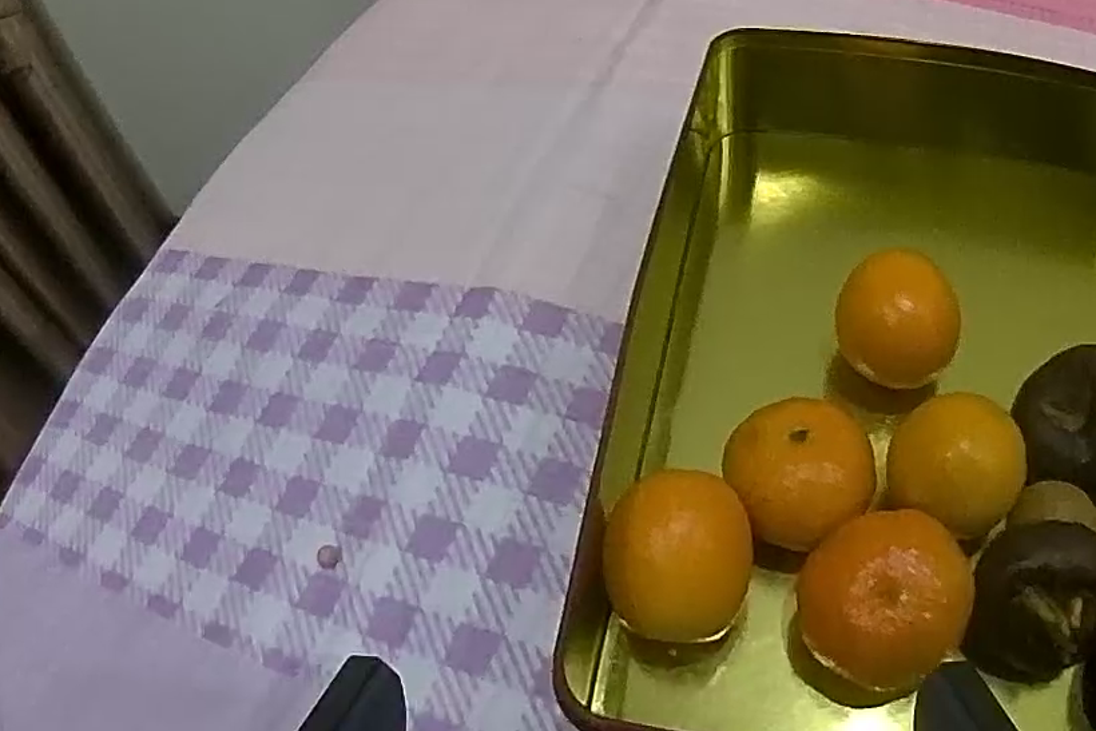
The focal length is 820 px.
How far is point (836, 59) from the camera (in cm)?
25.9
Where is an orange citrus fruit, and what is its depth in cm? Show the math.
Position in the image: (886, 591)
Edges: (822, 661), (949, 535)
Size in pixels = sqrt((949 - 822)^2 + (661 - 535)^2) = 179 px
Physical size: about 4.0 cm
Depth = focal length * physical size / size in pixels = 820 * 4.0 / 179 = 18.3 cm
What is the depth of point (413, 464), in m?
0.233
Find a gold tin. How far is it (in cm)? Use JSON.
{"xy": [1071, 205], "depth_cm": 26.7}
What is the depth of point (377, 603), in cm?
21.3
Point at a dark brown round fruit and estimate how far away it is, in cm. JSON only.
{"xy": [1079, 409], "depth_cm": 19.6}
